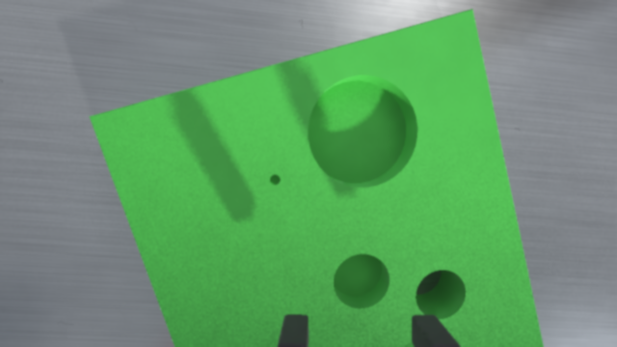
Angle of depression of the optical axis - 82°
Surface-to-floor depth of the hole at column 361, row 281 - 0.01 m
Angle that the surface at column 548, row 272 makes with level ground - 0°
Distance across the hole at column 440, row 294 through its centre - 0.02 m
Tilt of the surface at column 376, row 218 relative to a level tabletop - 0°
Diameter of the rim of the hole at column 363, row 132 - 0.05 m
